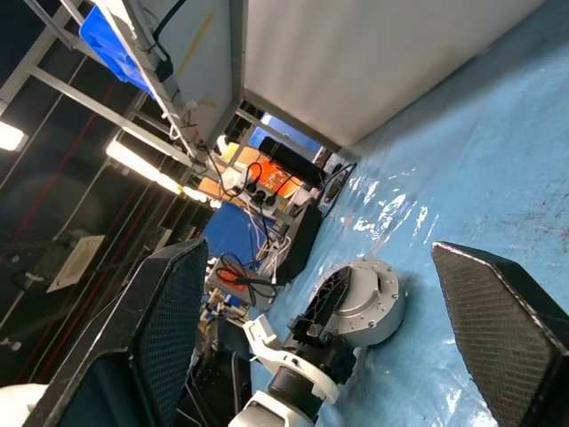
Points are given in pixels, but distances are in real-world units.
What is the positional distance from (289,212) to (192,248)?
100.9 cm

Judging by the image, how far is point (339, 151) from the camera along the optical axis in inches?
48.46

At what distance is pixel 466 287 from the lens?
0.282 ft

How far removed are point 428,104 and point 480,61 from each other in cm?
11.3

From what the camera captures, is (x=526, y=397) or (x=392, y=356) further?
(x=392, y=356)

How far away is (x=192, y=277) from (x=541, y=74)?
419 mm

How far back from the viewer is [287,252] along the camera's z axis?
79.3cm

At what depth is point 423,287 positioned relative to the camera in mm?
331

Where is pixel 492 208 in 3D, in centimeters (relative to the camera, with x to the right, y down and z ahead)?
(18.9, -0.7, 30.5)

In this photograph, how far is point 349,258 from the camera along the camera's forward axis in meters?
0.562

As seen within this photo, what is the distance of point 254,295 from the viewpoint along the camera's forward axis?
0.861m

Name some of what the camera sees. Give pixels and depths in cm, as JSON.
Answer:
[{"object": "motor housing", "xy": [370, 302], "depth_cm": 32.6}]

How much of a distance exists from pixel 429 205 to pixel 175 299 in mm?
396

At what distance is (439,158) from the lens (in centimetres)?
46.0

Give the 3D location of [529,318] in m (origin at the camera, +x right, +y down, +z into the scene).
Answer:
(0.047, 0.019, 0.064)

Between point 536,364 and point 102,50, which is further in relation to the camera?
point 102,50

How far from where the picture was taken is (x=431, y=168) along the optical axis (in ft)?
1.525

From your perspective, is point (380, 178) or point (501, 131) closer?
point (501, 131)
